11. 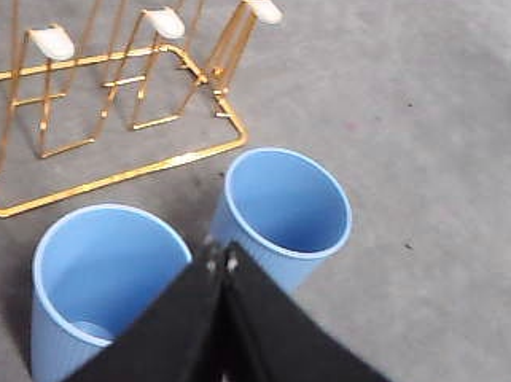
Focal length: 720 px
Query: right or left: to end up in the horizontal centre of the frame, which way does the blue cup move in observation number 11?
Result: right
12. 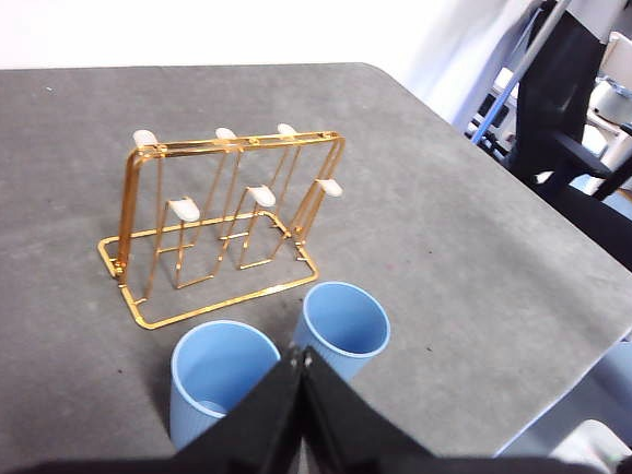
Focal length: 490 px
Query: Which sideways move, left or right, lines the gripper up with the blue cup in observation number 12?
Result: left
